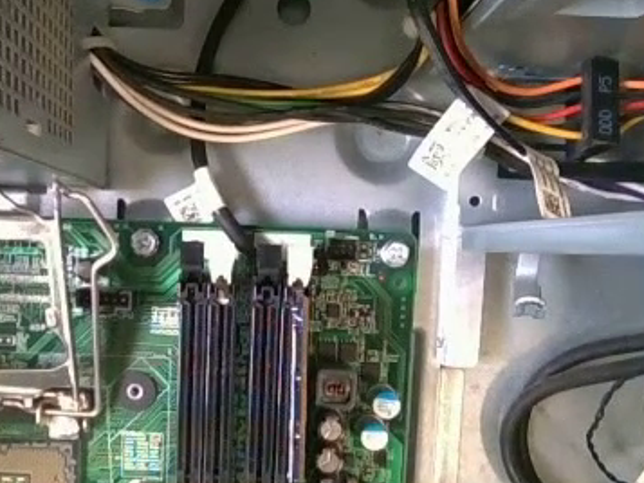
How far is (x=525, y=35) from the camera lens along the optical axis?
176 millimetres

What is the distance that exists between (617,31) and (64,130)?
129mm

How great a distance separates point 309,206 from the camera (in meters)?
0.217

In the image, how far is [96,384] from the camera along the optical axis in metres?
0.193

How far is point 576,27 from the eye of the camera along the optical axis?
17.0 cm

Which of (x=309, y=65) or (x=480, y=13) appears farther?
(x=309, y=65)

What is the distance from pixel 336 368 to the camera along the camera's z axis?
0.206 meters

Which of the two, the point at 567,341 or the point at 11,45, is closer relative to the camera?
the point at 11,45

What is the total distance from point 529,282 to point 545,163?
36mm

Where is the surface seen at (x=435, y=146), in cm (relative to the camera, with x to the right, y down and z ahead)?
(2.8, -2.4, 18.7)

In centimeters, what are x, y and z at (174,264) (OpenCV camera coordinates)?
(-4.3, 0.7, 20.4)

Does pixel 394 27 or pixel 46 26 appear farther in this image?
pixel 394 27

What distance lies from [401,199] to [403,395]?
0.059 m

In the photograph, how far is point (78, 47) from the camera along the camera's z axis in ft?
0.585

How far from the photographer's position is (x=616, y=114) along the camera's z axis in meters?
0.189

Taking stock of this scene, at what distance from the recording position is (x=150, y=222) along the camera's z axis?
0.204 meters

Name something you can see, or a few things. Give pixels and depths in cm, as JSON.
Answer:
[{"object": "ram", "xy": [298, 368], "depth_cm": 19.6}]

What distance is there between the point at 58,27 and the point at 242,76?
2.55 inches
